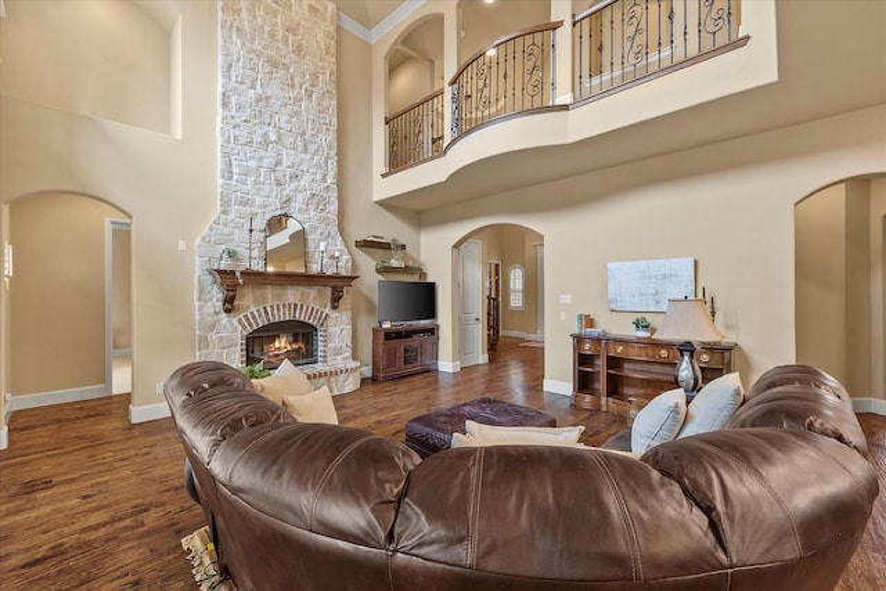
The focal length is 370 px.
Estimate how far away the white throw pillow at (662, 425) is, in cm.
181.2
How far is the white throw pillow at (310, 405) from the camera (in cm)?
208.4
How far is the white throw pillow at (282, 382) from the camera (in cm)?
226.8
